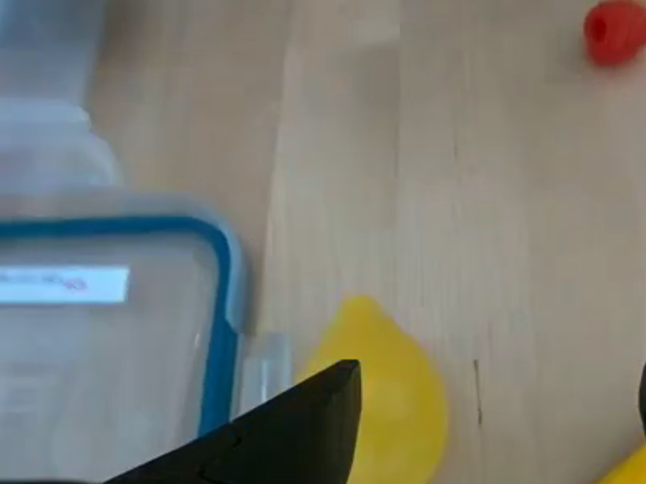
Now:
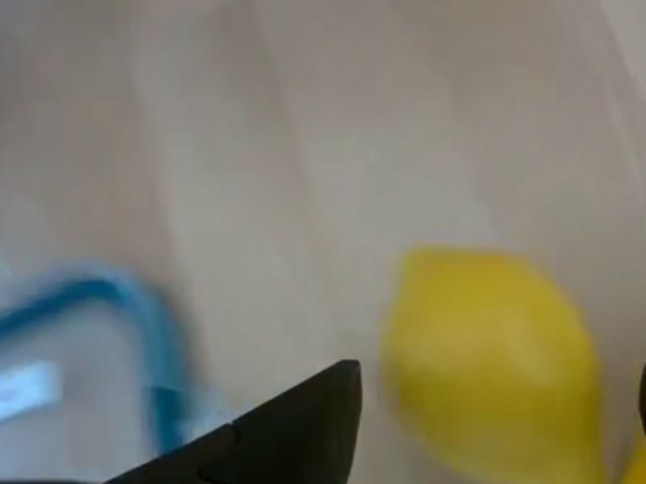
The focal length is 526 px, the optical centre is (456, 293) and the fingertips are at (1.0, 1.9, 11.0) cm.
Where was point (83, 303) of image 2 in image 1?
[177, 231]
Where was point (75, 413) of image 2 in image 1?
[135, 324]
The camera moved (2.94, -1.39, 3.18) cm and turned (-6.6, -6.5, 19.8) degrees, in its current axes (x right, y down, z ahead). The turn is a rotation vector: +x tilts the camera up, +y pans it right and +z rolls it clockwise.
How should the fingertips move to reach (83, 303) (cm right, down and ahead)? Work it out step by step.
Match in image 1: (177, 231)
Lens distortion: small
Without the rotation = (177, 231) rotated by (6.6, 6.5, -19.8) degrees = (232, 260)
Parallax in x = 232 - 83 = 149 px
Pixels from centre = 232 - 456 = -224 px
Depth = (focal length * move right - pixels from centre * move ahead) / parallax = (526 * 2.94 - (-224) * 3.18) / 149 = (1546.44 - (-712.32)) / 149 = 2258.76 / 149 = 15.2 cm
Right of the camera = (x - centre x) * depth / focal length = (83 - 456) * 15.2 / 526 = -10.8 cm
Down from the camera = (y - centre y) * depth / focal length = (303 - 293) * 15.2 / 526 = 0.3 cm
From the fingertips = (right, down, depth) - fingertips = (-10.8, 0.3, 15.2) - (1.0, 1.9, 11.0) = (-11.8, -1.6, 4.2) cm
Would closing now pinch that exact spot? no
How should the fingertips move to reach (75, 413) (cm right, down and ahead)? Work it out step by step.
Match in image 1: (135, 324)
Lens distortion: small
Without the rotation = (135, 324) rotated by (6.6, 6.5, -19.8) degrees = (231, 354)
Parallax in x = 231 - 75 = 156 px
Pixels from centre = 231 - 456 = -225 px
Depth = (focal length * move right - pixels from centre * move ahead) / parallax = (526 * 2.94 - (-225) * 3.18) / 156 = (1546.44 - (-715.5)) / 156 = 2261.94 / 156 = 14.5 cm
Right of the camera = (x - centre x) * depth / focal length = (75 - 456) * 14.5 / 526 = -10.5 cm
Down from the camera = (y - centre y) * depth / focal length = (413 - 293) * 14.5 / 526 = 3.3 cm
From the fingertips = (right, down, depth) - fingertips = (-10.5, 3.3, 14.5) - (1.0, 1.9, 11.0) = (-11.5, 1.4, 3.5) cm
Would closing now pinch that exact spot? no
